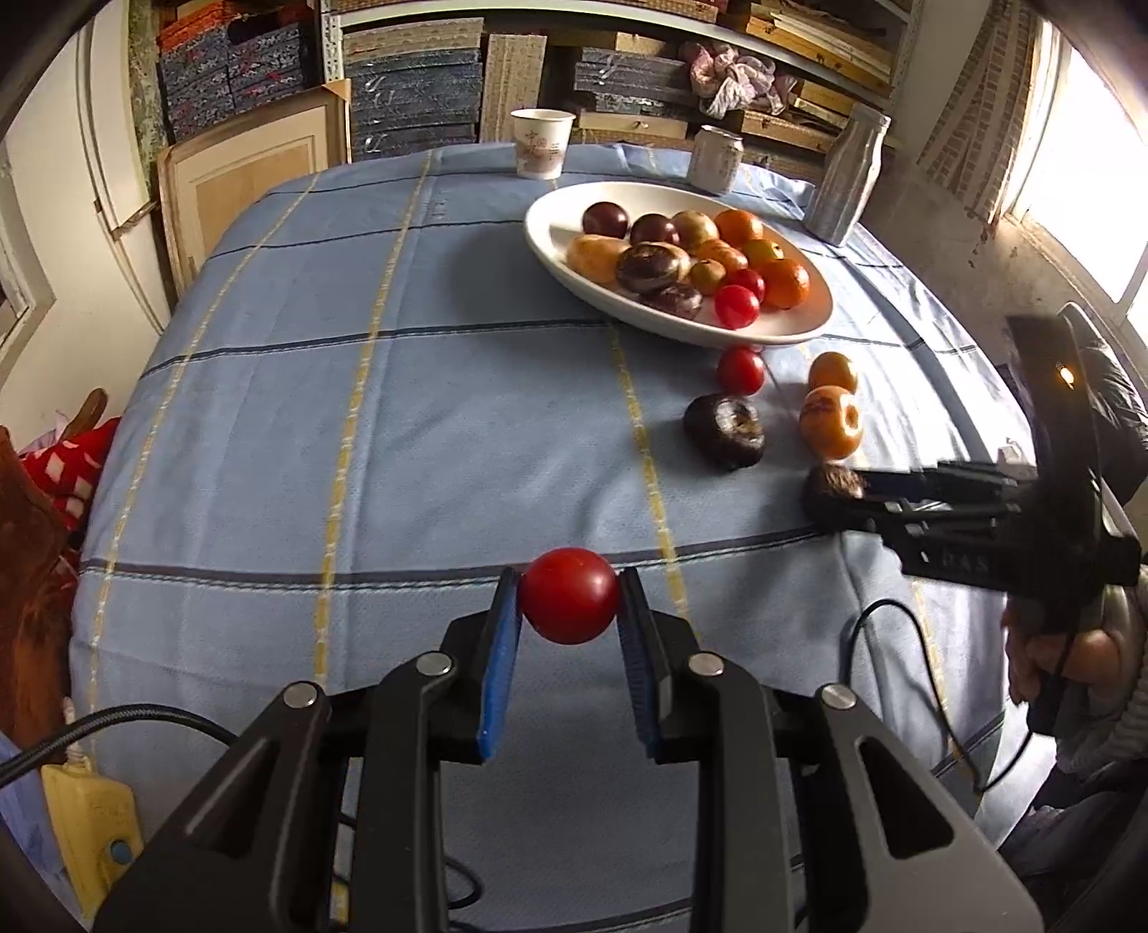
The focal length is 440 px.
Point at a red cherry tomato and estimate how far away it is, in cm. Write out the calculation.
Location: (567, 591)
Edge pixels: (568, 547), (568, 644)
Span in pixels = 644 − 547 = 97 px
True span ≈ 2.6 cm
Depth = focal length × true span / span in pixels = 440 × 2.6 / 97 = 11.8 cm
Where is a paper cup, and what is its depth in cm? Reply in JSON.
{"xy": [539, 130], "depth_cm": 38.2}
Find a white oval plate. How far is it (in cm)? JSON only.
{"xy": [556, 215], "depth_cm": 32.8}
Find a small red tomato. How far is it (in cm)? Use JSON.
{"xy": [739, 367], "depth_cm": 24.3}
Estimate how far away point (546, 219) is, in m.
0.315
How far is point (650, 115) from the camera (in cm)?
100.9
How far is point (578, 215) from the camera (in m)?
0.347
